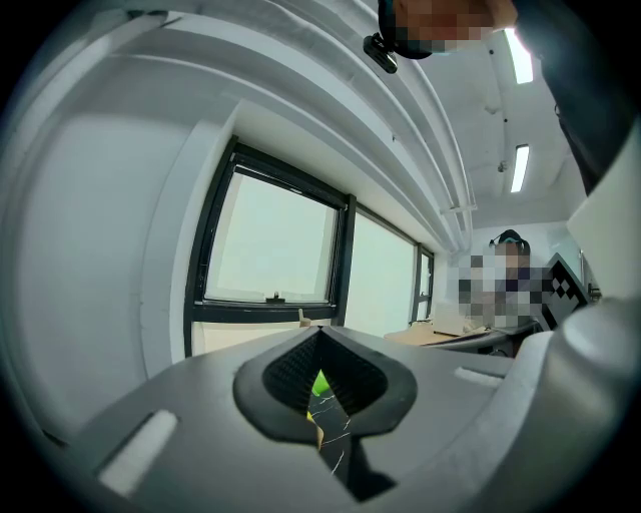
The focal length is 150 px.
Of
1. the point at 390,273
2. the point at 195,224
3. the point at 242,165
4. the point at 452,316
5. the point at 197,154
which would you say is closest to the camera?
the point at 197,154

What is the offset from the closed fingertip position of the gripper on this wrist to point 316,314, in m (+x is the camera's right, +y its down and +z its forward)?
(-0.033, 0.365, 0.853)

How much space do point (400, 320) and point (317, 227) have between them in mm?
1778

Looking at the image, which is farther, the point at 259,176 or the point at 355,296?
the point at 355,296

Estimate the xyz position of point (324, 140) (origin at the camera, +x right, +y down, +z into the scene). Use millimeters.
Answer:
(17, -574, 678)

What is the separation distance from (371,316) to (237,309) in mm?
1230

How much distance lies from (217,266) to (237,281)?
0.134 metres

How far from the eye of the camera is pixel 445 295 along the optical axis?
2572 millimetres

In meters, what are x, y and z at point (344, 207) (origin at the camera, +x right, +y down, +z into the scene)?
(0.181, -0.340, 1.136)

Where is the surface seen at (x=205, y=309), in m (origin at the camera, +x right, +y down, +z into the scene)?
(-0.535, 0.269, 0.579)

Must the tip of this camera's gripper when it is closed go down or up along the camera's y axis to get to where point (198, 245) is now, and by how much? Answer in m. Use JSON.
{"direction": "up", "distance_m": 0.078}

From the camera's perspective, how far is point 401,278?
1875 mm

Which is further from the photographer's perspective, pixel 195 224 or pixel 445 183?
pixel 445 183

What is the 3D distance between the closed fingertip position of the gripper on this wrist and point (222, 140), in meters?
0.764

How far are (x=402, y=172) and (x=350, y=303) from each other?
46.58 inches

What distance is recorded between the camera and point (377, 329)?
1.478 meters

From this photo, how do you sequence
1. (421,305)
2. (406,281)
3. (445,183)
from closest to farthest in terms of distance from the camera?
(445,183) → (406,281) → (421,305)

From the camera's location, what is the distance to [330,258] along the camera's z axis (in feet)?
3.693

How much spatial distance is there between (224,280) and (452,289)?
4.258m

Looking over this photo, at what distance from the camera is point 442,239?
2.288 metres

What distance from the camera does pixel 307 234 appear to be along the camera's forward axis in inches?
40.57

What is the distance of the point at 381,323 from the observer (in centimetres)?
152.7

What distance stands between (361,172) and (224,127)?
772 mm

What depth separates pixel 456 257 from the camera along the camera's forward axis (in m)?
2.952

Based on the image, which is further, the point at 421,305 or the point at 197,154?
the point at 421,305

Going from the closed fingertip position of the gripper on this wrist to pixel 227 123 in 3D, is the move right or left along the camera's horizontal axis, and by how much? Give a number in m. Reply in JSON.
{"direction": "left", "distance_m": 0.367}

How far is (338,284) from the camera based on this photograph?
107.2 centimetres
